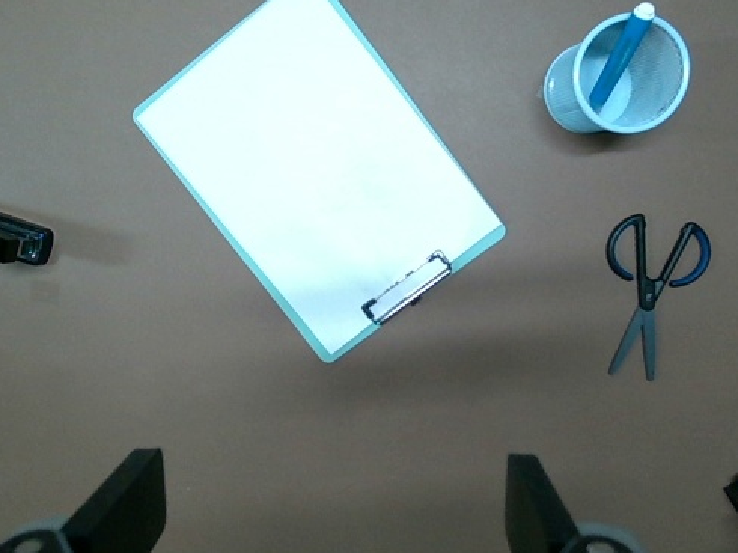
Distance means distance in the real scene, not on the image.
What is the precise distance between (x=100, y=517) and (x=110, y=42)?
541 millimetres

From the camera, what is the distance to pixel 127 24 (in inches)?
21.33

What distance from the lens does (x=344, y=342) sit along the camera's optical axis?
579 mm

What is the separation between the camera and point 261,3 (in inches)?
20.99

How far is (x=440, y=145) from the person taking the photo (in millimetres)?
544

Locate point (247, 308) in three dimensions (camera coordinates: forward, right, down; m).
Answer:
(0.581, -0.120, 0.031)

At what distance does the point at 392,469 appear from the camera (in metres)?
0.60

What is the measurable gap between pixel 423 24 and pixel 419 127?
0.09 meters

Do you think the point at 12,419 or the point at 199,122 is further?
the point at 12,419

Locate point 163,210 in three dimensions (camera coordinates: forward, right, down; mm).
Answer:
(569, -200, -65)

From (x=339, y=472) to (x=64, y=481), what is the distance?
0.29 metres

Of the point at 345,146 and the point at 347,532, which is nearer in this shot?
the point at 345,146

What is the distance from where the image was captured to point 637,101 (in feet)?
1.64

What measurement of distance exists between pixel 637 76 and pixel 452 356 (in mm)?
307

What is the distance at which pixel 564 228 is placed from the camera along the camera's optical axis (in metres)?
0.55

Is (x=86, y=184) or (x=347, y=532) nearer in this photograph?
(x=86, y=184)

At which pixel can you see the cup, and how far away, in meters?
[571,88], 0.450 meters

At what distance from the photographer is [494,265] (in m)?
0.56

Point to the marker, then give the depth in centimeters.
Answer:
(622, 56), 44.4 centimeters
